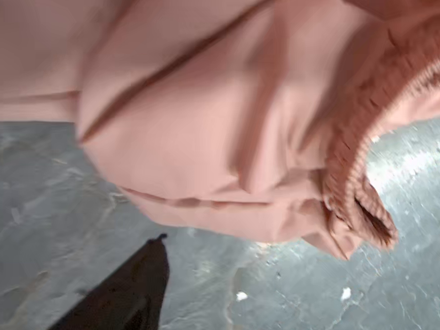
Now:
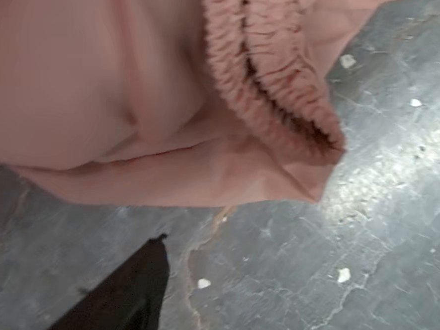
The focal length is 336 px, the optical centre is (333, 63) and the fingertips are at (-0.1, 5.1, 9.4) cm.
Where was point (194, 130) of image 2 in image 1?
[276, 191]
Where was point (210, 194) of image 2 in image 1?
[268, 235]
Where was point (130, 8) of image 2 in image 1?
[269, 108]
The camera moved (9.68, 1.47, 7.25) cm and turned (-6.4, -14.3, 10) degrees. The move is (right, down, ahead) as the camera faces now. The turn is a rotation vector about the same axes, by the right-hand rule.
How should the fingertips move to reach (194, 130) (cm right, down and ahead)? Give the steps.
Same point in image 1: (276, 191)
Lens distortion: small
Without the rotation = (276, 191) rotated by (6.4, 14.3, -10) degrees = (380, 150)
Parallax in x = 380 - 194 = 186 px
Pixels from centre = 380 - 333 = 47 px
Depth = (focal length * move right - pixels from centre * move ahead) / parallax = (336 * 9.68 - 47 * 7.25) / 186 = (3252.48 - 340.75) / 186 = 2911.73 / 186 = 15.7 cm
Right of the camera ≈ -6.4 cm
Down from the camera ≈ 2.9 cm
From the fingertips = (right, down, depth) - fingertips = (-6.4, 2.9, 15.7) - (-0.1, 5.1, 9.4) = (-6.3, -2.2, 6.3) cm
Is that point where the fingertips would close? no
